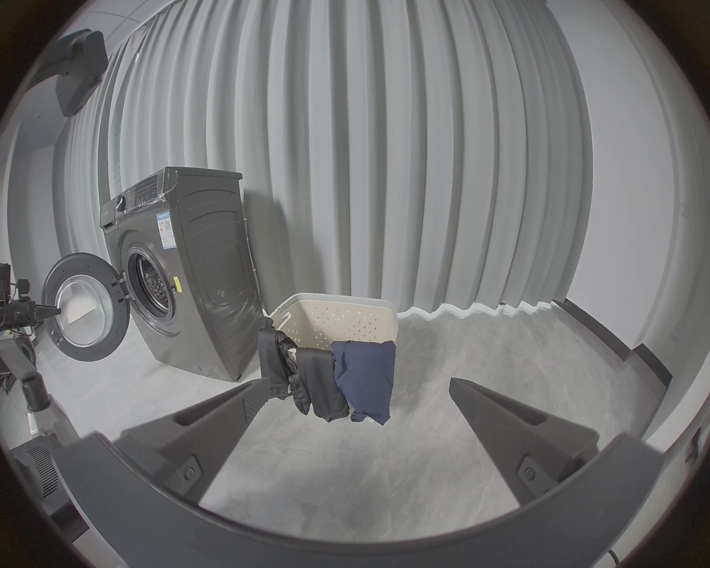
Operator: How far away from the viewer does pixel (342, 262) sit in millimetres?
Robot: 1061
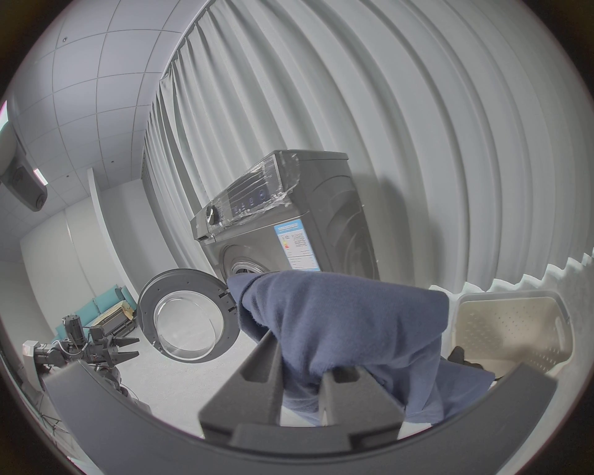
Operator: How far away from the viewer does pixel (327, 169) sit in millimetres?
Robot: 397
